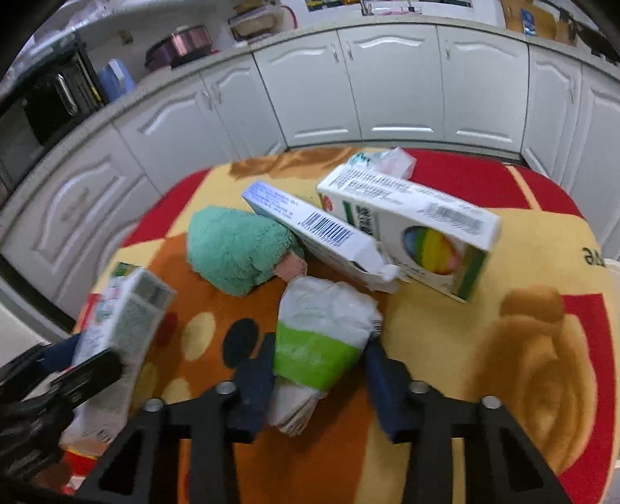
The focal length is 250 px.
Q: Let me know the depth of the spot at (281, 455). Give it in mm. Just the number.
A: 95
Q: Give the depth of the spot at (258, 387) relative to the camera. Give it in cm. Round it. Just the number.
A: 8
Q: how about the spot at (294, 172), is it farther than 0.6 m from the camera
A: No
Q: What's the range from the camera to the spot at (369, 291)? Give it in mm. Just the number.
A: 145
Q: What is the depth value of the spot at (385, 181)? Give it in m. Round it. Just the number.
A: 0.13
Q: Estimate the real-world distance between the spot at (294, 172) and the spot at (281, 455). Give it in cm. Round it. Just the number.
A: 26
